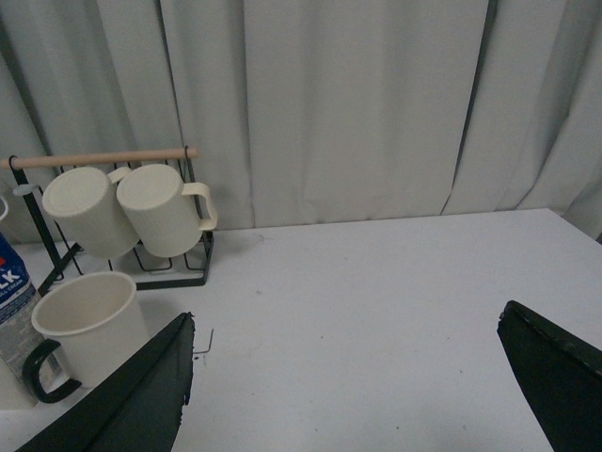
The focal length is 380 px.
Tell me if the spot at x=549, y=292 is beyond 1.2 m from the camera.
Nope.
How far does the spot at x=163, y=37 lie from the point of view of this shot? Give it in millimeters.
Maybe 454 mm.
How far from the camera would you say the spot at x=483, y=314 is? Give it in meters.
Depth: 0.464 m.
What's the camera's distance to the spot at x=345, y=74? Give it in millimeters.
I'd estimate 500 mm.
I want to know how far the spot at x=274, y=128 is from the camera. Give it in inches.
About 20.8 in from the camera.
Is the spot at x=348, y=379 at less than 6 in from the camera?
Nope.
